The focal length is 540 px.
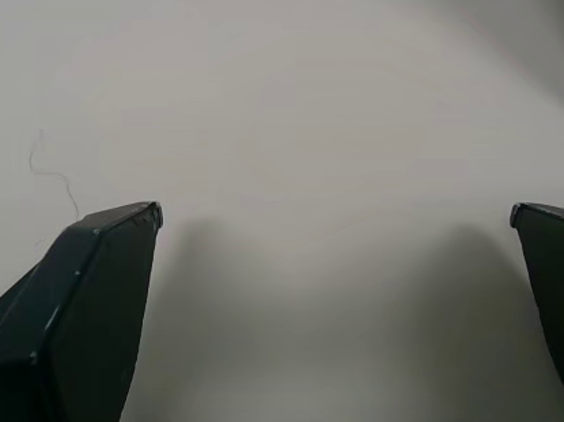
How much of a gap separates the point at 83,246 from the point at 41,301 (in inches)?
0.41

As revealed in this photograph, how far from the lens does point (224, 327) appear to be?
0.102 meters

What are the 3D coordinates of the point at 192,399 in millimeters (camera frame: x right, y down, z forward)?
(-15, 32, 94)

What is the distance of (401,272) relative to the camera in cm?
10.5

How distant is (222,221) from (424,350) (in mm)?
48

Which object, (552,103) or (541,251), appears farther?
(552,103)

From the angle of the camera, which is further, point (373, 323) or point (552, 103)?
point (552, 103)

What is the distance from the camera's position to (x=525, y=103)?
0.125 meters

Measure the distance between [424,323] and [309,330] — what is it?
0.021 meters

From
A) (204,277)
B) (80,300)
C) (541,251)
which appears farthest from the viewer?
(204,277)

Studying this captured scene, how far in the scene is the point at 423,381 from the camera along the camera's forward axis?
9.3 cm

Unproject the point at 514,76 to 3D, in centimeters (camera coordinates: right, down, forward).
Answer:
(5.7, -3.3, 12.9)

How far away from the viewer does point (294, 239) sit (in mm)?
111

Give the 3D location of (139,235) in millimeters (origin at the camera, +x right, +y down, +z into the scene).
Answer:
(-23, 4, 88)

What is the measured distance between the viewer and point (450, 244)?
107mm

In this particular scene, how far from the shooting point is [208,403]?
9.3 cm

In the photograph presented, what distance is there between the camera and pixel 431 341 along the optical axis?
9.7 centimetres

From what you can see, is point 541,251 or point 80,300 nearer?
point 80,300

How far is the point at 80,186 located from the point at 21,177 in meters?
0.017

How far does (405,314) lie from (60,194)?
0.262ft

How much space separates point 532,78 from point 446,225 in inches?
1.94

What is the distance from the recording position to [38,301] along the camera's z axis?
6.4 centimetres

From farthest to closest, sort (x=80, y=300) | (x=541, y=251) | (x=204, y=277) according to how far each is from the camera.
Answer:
(x=204, y=277) > (x=541, y=251) > (x=80, y=300)
